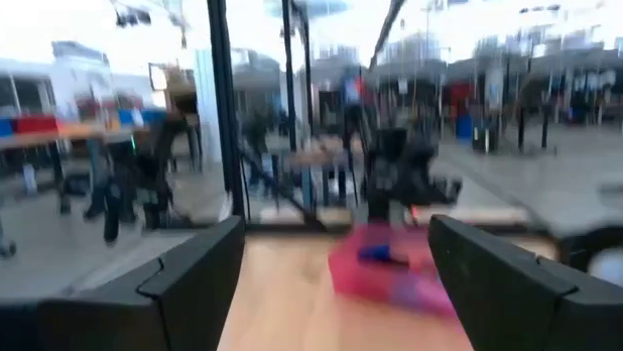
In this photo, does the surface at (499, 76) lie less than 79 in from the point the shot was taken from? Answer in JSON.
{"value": false}
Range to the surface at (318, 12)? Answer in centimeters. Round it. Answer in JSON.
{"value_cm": 377}
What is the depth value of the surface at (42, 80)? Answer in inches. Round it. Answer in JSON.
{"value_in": 140}
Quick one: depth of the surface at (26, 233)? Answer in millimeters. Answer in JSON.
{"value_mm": 2720}
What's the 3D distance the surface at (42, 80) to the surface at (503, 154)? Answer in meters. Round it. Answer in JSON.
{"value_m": 6.27}
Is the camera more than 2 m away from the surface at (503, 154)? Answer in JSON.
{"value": true}
